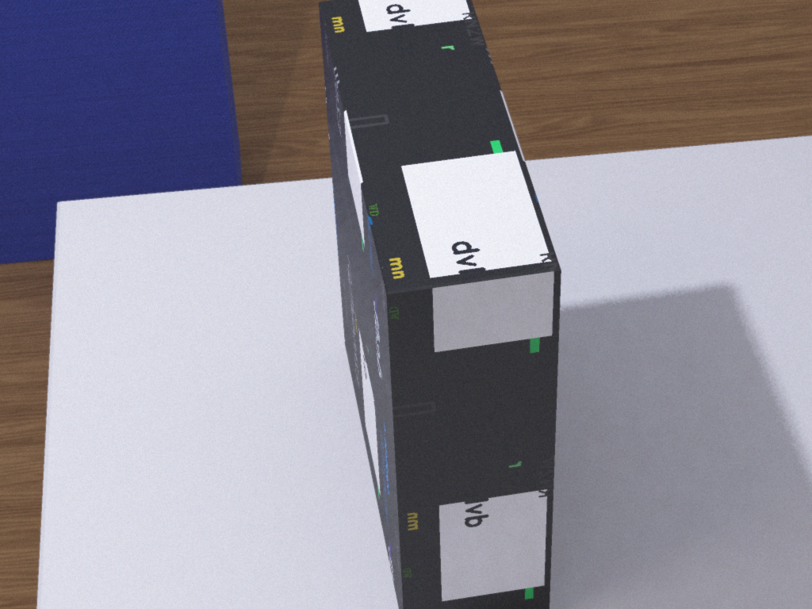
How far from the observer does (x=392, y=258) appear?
632 millimetres

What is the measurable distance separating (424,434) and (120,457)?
0.204 metres

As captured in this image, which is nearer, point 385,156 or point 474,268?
point 474,268

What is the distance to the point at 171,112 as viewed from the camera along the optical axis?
6.854 ft

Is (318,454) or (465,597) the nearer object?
(465,597)

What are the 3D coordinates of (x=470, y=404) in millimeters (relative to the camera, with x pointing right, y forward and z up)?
(23, 664, -35)

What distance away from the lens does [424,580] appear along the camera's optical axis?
728mm

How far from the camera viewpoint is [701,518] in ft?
2.599

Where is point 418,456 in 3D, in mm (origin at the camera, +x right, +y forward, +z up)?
(4, 678, -54)

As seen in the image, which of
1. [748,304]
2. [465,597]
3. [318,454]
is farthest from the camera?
[748,304]

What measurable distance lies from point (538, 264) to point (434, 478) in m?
0.103

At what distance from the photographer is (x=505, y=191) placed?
0.654 metres

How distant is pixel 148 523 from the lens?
0.799 meters

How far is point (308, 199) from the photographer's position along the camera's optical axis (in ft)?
3.099

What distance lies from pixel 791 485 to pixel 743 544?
0.039 metres

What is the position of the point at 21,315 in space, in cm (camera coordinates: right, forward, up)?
(-43.6, 215.9, -1.3)

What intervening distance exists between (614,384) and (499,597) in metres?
0.142

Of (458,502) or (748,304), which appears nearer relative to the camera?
(458,502)

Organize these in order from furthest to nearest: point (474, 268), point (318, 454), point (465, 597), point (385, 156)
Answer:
point (318, 454) → point (465, 597) → point (385, 156) → point (474, 268)

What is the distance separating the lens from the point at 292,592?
0.771 m

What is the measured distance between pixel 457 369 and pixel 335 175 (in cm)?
15.8

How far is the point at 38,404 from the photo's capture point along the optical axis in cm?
206.0

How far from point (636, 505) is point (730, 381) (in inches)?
3.35
